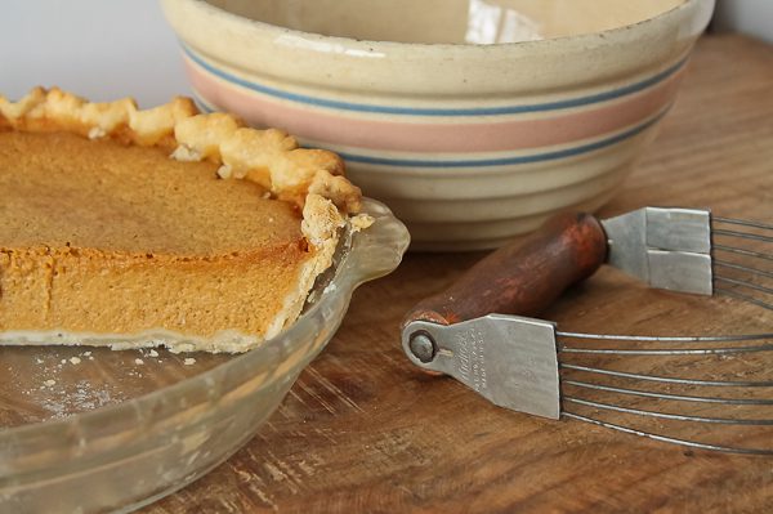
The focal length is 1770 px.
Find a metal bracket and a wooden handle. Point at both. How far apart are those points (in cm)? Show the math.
Metal bracket: pixel (494, 358), depth ≈ 45.0 cm
Wooden handle: pixel (523, 272), depth ≈ 48.4 cm
Gap across the image ≈ 2.4 cm
Depth gap = 48.4 − 45.0 = 3.4 cm
Total distance = √(gap across the image² + depth gap²) = √(2.4² + 3.4²) = 4.2 cm
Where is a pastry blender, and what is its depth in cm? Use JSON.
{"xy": [588, 362], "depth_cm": 47.6}
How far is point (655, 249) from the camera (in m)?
0.508
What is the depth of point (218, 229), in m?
0.486
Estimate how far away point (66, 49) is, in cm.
64.5
